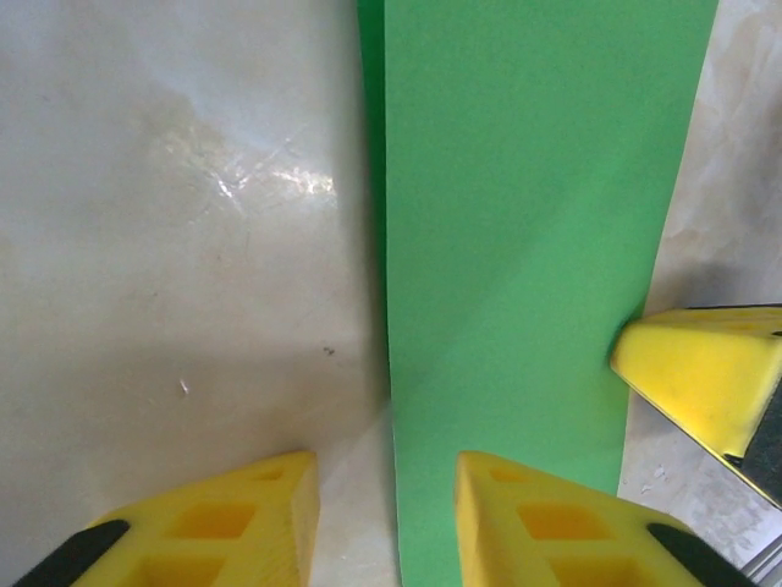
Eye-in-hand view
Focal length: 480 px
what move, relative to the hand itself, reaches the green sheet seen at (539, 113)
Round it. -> The green sheet seen at (539, 113) is 0.03 m to the right, 0.06 m up and 0.04 m forward.
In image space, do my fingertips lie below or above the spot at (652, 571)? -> In the photo, the fingertips are above the spot at (652, 571).
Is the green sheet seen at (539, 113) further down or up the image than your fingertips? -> In the image, the green sheet seen at (539, 113) appears further up.
